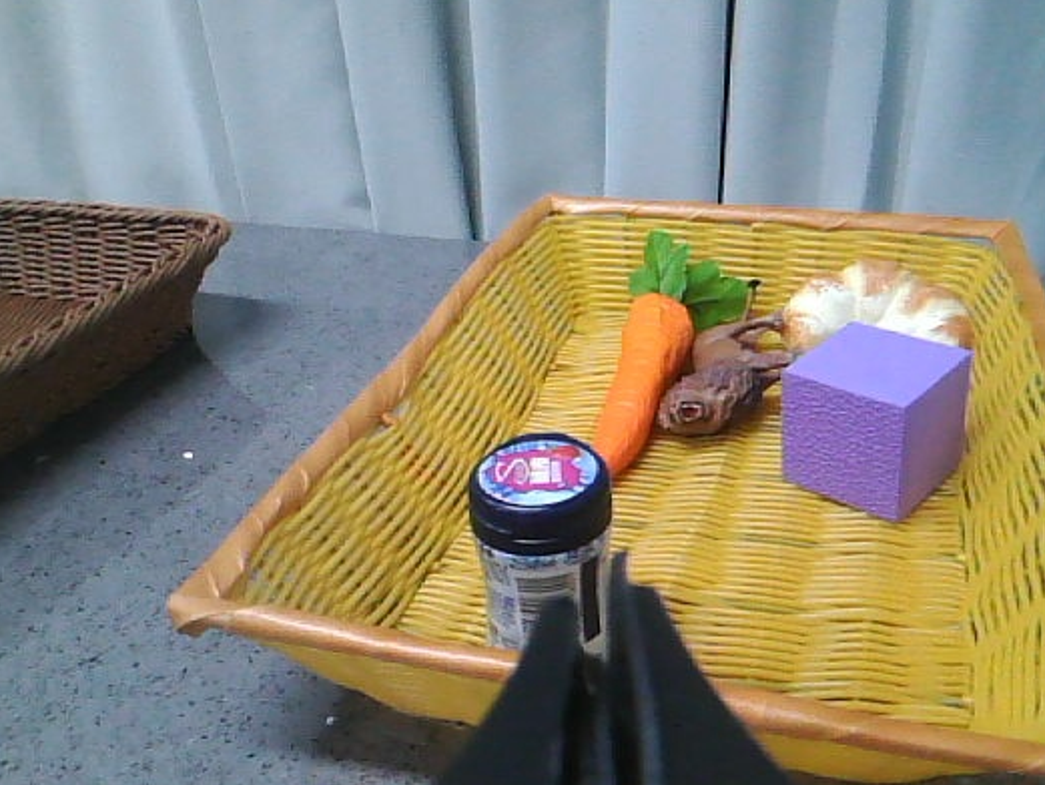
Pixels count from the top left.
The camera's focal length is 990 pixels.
> If the purple block seen at (873, 400) is dragged toward the toy carrot, which side of the purple block seen at (873, 400) leads, left or right?
left
> Reading the image from its left edge, does the purple block seen at (873, 400) come later than the jar?
yes
> Is it correct to say that the jar sits farther from the camera than the toy carrot?
no
> Suppose the picture is rotated 270 degrees counterclockwise. Is the yellow basket seen at (947, 641) then in the top or bottom half?
bottom
